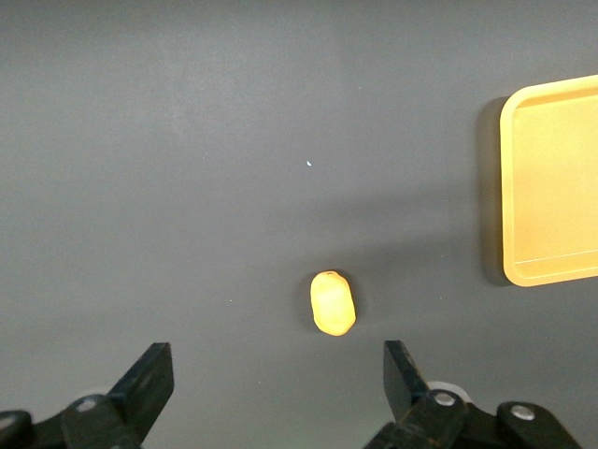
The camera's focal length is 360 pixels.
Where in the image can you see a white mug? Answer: I don't see the white mug anywhere in the frame.
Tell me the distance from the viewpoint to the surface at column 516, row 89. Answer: Depth: 45.1 centimeters.
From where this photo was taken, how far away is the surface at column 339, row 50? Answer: 43.8 centimeters or so.
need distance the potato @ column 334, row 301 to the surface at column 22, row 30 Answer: 49.8 centimeters
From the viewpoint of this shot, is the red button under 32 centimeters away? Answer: I can't spot any red button.
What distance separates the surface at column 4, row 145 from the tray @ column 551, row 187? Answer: Roughly 71.5 centimeters in a straight line.
